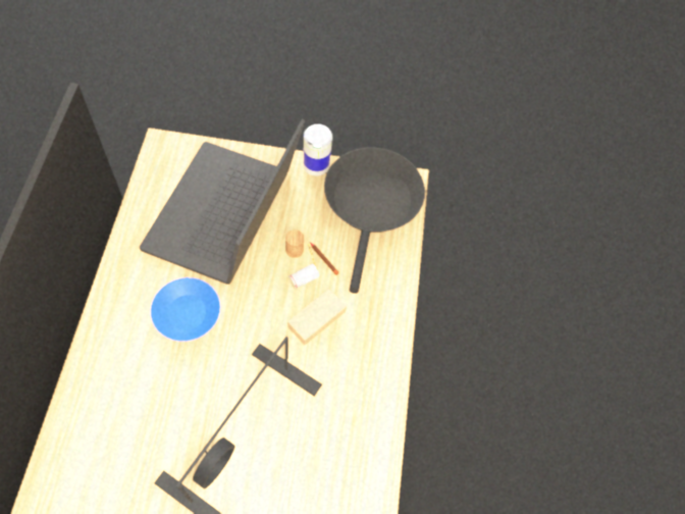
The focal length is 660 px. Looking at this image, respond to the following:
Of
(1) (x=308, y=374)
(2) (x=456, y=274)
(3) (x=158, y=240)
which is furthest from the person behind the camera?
(2) (x=456, y=274)

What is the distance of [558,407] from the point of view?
2.096m

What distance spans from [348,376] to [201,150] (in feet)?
2.200

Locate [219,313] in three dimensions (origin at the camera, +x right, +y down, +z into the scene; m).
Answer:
(-0.263, 0.121, 1.399)

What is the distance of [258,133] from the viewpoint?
2.528m

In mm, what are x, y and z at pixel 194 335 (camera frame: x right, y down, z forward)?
(-313, 165, 1380)

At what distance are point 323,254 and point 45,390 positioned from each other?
798 mm

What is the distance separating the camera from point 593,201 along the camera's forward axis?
2.488 meters

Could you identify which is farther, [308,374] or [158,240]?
[158,240]

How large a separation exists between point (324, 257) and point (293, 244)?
0.284 feet

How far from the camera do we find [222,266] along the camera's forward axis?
4.813 ft

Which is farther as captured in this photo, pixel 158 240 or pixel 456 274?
pixel 456 274

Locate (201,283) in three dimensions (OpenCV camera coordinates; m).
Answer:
(-0.310, 0.057, 1.433)

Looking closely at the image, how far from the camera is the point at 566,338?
87.11 inches

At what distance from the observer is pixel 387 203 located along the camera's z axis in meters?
1.591

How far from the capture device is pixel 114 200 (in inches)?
75.57

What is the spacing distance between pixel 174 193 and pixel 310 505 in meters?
0.769

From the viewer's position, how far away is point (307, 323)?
1.394m

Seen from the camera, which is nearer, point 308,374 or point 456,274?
point 308,374

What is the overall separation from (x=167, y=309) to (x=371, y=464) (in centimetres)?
53.9

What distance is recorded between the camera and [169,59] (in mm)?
2677

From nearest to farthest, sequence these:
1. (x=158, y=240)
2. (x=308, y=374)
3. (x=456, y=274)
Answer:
(x=308, y=374)
(x=158, y=240)
(x=456, y=274)

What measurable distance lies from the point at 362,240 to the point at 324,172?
231 millimetres
